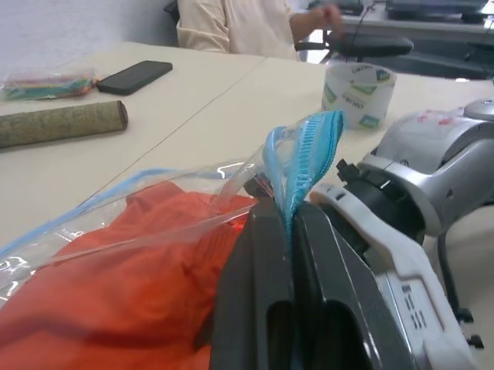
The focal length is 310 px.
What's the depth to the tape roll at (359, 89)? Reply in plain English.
It's 40.1 cm away.

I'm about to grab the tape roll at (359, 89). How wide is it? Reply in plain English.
The tape roll at (359, 89): about 9.1 cm.

